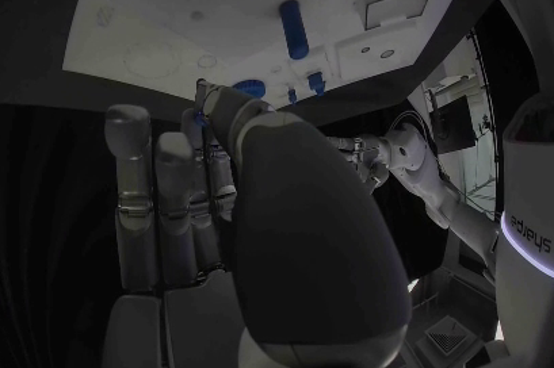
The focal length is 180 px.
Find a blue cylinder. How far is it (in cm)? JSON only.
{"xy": [289, 11], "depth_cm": 12.3}
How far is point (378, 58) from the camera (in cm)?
23.7
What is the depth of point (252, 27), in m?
0.146
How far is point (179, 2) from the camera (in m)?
0.101
